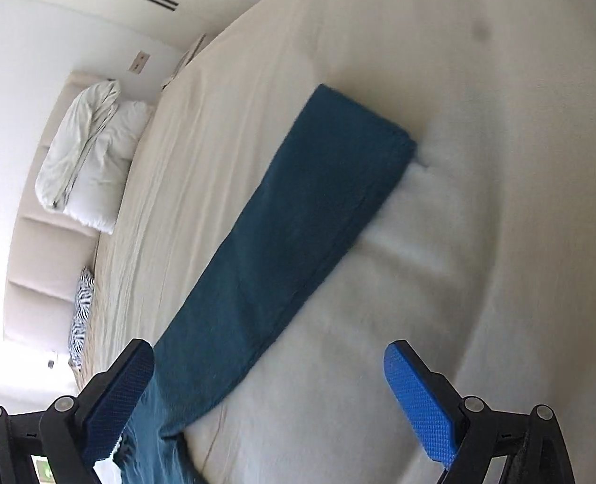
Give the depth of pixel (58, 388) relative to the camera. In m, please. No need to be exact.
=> It's 1.44 m away.
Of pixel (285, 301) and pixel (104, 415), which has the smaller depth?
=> Pixel (104, 415) is the nearer one.
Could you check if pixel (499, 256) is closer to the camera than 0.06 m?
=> no
